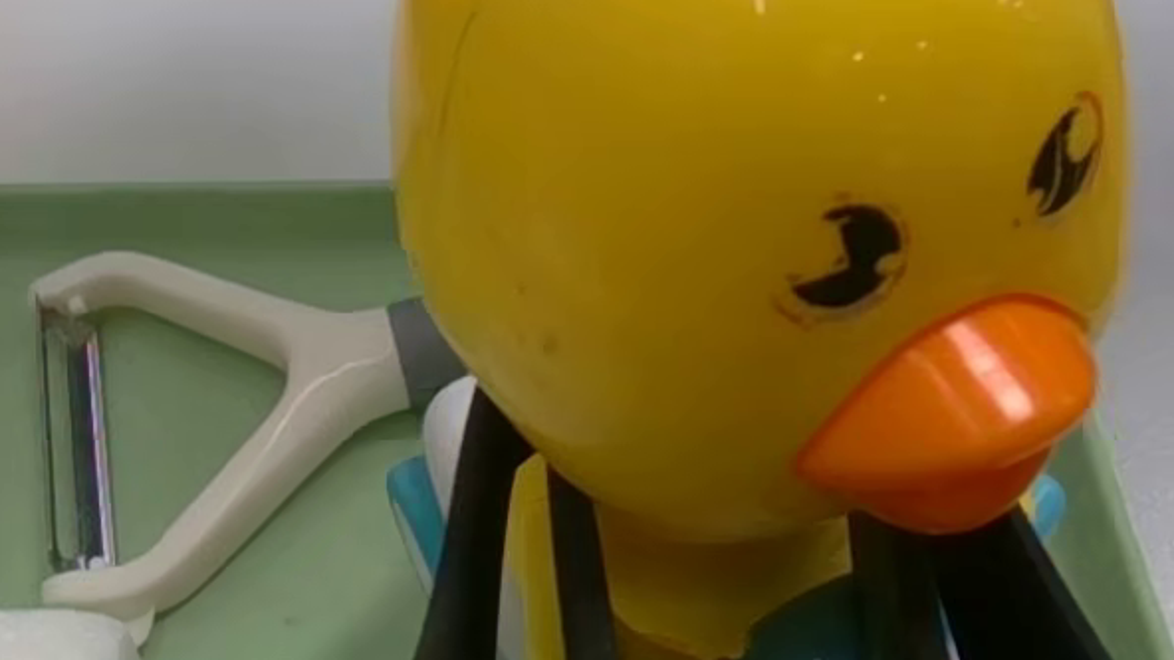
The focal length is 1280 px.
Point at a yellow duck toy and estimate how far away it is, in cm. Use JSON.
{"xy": [760, 88], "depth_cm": 8.9}
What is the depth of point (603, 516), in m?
0.131
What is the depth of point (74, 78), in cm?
26.6
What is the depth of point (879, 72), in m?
0.089
